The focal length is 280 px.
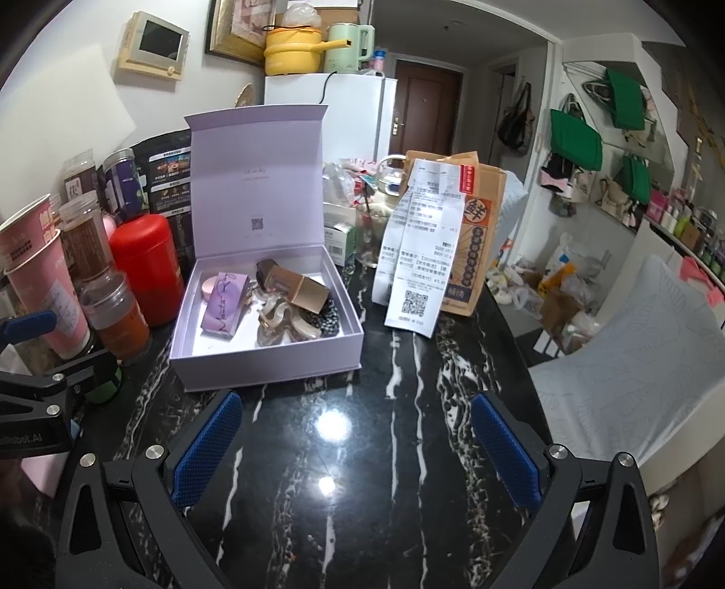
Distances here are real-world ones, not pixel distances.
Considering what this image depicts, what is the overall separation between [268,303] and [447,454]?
29.2 centimetres

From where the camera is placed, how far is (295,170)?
0.406 m

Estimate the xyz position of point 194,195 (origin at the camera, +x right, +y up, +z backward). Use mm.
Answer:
(-261, 183, -367)

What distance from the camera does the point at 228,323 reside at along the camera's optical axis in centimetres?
34.5

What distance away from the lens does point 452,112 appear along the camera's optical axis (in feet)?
9.519

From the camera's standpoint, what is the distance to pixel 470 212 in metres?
0.343

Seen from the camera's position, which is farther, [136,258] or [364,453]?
[136,258]

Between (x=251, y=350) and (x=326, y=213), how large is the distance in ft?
1.045

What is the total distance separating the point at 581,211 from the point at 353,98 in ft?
5.982

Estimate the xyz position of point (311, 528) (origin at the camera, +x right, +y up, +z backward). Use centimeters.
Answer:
(-4.1, -19.3, -18.8)

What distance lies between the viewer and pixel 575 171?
4.172 ft

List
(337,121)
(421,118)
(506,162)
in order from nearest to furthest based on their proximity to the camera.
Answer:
1. (337,121)
2. (506,162)
3. (421,118)

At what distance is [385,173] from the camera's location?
541 millimetres

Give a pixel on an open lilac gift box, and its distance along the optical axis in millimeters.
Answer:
[272, 365], 293 millimeters

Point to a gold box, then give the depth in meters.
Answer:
(302, 290), 0.331 meters

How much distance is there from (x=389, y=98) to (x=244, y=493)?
1.169 m

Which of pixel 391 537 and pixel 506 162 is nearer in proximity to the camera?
pixel 391 537

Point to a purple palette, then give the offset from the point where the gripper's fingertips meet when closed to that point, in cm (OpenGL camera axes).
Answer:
[225,303], offset (-18.3, 4.4, -22.6)

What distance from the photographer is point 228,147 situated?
359 millimetres

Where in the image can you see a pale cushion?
[634, 385]

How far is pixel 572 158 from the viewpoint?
3.852 feet

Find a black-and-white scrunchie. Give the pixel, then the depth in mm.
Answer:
(333,318), 371 mm
